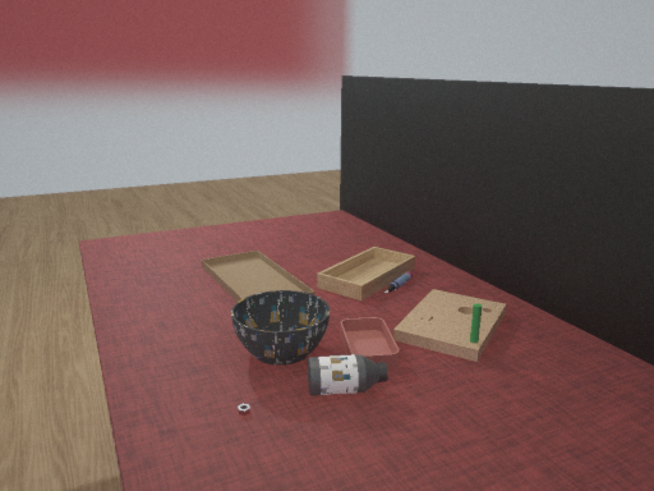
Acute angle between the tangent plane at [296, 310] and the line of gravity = 20°
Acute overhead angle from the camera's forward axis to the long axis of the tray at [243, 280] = 30°
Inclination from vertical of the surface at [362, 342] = 90°
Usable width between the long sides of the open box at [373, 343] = 8 cm
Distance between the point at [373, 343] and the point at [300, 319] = 14 cm
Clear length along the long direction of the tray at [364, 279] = 23 cm
